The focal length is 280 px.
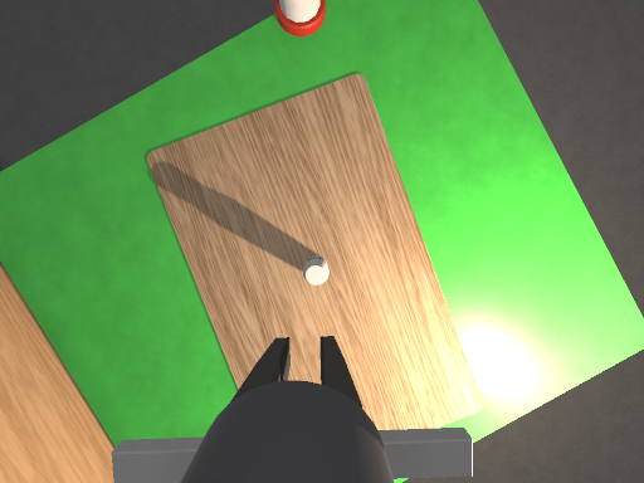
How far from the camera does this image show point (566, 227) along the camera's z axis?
0.533 meters

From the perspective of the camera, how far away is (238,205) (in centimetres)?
52.3

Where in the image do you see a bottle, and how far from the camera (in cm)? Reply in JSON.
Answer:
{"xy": [316, 271], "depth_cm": 42.7}

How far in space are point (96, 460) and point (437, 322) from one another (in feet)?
2.178

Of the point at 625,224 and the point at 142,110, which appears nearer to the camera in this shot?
the point at 142,110

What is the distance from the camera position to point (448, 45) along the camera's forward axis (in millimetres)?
518

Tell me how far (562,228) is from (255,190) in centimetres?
57.7

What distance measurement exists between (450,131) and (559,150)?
994 mm

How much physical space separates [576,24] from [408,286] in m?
1.435

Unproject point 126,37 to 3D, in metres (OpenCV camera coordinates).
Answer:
(-0.780, -0.815, 1.134)

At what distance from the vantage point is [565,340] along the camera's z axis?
1.777 ft

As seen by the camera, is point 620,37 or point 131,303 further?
point 620,37

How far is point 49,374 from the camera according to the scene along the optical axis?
51.0 centimetres

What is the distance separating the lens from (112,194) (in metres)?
0.522

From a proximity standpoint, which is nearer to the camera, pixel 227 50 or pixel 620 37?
pixel 227 50

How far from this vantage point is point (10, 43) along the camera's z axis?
1130mm

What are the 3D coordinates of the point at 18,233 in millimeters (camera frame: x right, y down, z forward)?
(-559, -15, 523)

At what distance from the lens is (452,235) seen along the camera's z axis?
53.2 cm
